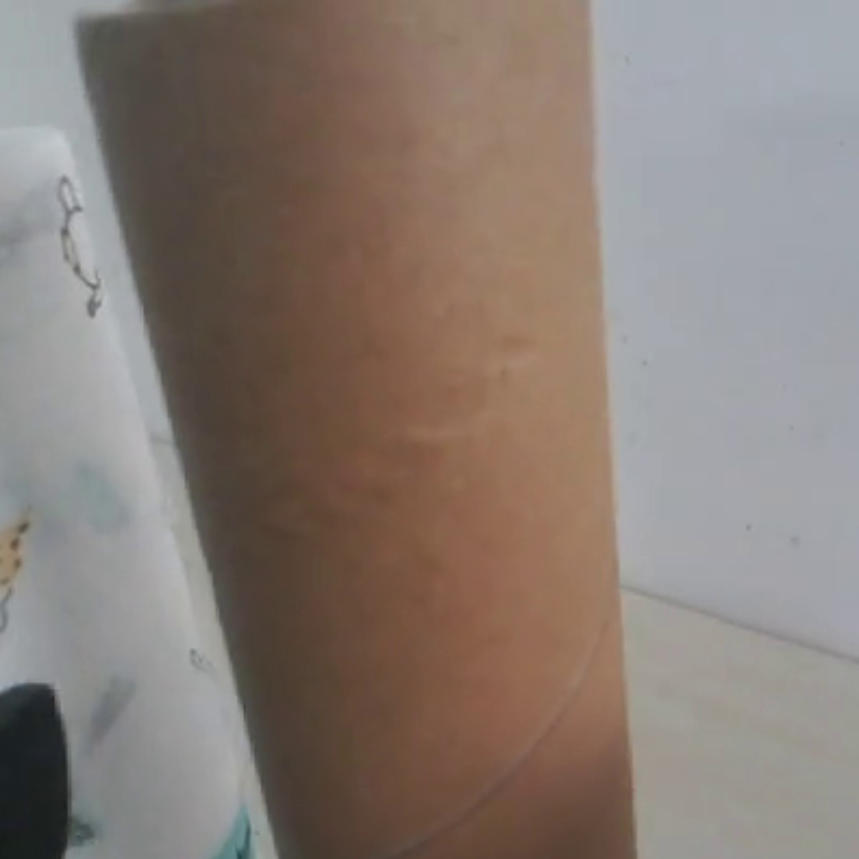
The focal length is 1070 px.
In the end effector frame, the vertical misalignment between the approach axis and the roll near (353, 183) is 6cm up.
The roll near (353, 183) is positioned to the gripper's left.
